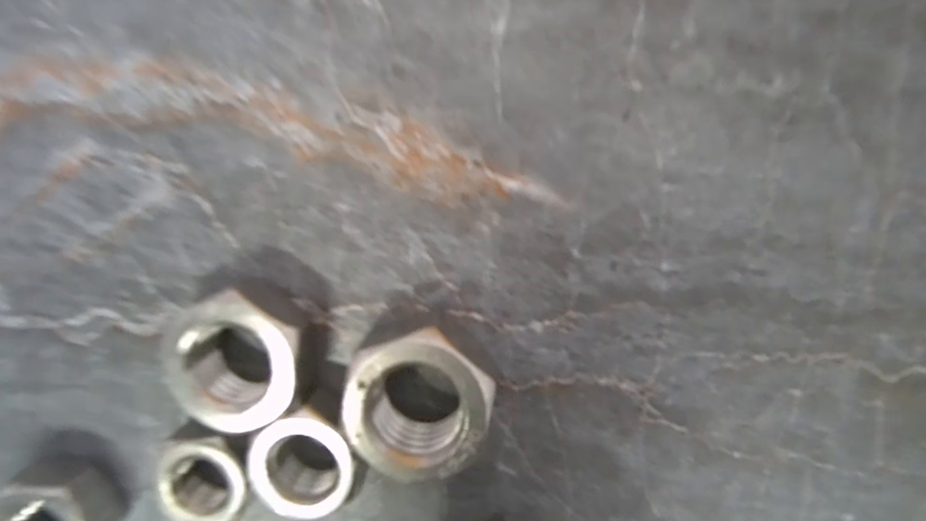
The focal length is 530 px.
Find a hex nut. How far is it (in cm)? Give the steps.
Pixel: (416, 447)
Edge pixels: (348, 368), (485, 436)
Size in pixels = sqrt((485 - 348)^2 + (436 - 368)^2) = 153 px
Physical size ≈ 2.6 cm
Distance = focal length * physical size / size in pixels = 530 * 2.6 / 153 = 9.0 cm
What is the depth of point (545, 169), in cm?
8.9
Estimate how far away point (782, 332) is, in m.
0.10
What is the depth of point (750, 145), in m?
0.09
